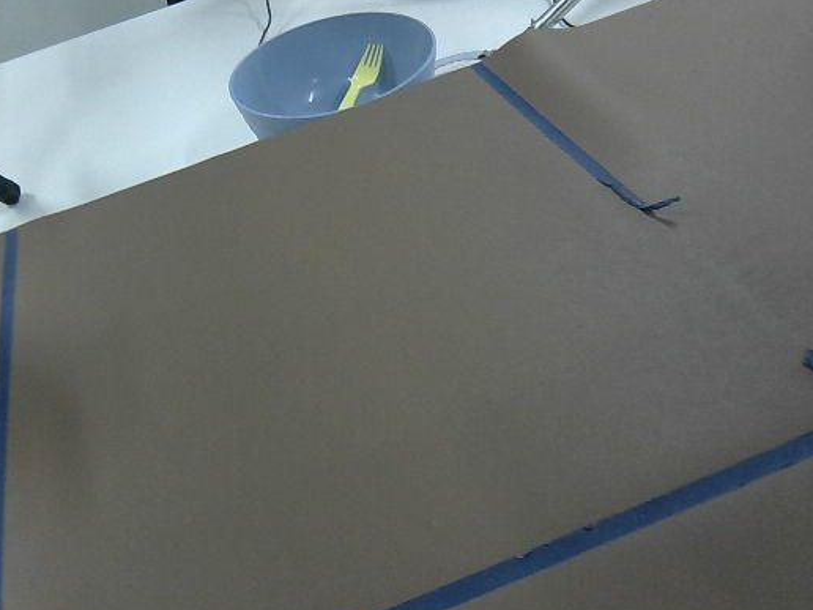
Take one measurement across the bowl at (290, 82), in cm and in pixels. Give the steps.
Actual size ≈ 19.7 cm
Opposite edges: (232, 100), (429, 29)
Size in the image = √((429 − 232)² + (100 − 29)²) = 209 px
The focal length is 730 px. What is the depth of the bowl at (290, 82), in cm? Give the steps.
Distance from the camera = focal length × actual size ÷ size in the image = 730 × 19.7 ÷ 209 = 68.8 cm
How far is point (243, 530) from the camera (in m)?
0.341
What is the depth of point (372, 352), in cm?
40.2
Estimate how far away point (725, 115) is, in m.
0.483
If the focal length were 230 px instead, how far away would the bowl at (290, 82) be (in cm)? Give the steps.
Distance from the camera = focal length × actual size ÷ size in the image = 230 × 19.7 ÷ 209 = 21.7 cm
